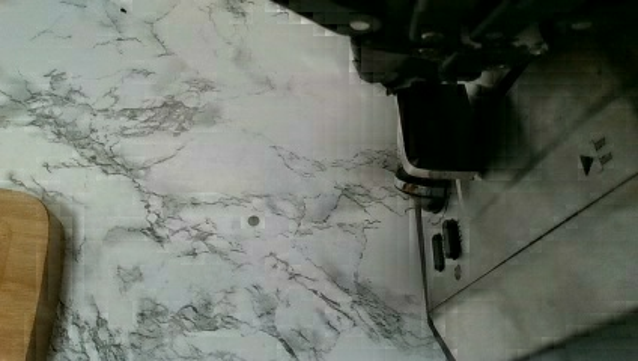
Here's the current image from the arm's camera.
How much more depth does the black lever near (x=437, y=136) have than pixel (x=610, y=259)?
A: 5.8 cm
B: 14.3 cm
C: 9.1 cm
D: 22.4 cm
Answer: A: 5.8 cm
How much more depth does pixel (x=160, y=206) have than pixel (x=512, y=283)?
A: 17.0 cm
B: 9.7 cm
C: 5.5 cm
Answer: B: 9.7 cm
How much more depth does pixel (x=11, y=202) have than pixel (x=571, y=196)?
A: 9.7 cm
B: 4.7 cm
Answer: A: 9.7 cm
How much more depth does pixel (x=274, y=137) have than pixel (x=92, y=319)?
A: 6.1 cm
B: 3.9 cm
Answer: A: 6.1 cm
